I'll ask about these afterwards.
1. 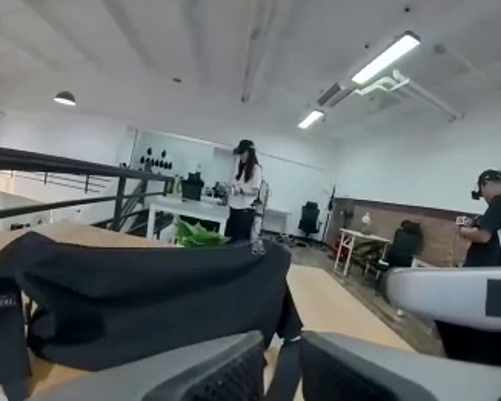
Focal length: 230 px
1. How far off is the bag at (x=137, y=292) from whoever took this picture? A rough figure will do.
roughly 29 centimetres
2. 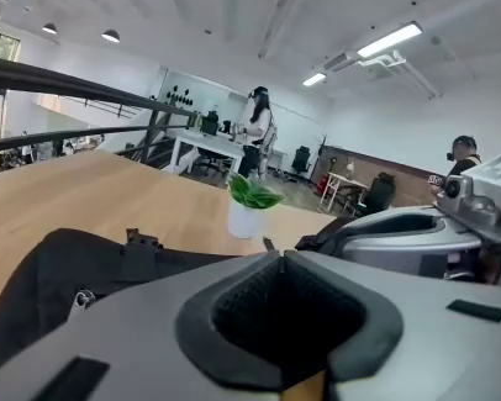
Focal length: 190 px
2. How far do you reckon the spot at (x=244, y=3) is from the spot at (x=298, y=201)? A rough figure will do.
roughly 437 centimetres
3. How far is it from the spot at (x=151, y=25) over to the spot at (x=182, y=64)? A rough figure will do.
roughly 169 centimetres
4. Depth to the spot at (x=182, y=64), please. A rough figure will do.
roughly 472 centimetres
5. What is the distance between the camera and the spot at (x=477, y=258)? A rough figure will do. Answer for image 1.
roughly 110 centimetres
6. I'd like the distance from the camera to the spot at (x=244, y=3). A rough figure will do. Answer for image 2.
roughly 256 centimetres
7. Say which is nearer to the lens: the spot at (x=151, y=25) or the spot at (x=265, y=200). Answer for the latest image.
the spot at (x=265, y=200)
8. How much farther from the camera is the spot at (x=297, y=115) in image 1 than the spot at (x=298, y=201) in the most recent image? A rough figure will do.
229 centimetres
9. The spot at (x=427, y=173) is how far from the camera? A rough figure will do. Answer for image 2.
roughly 214 centimetres
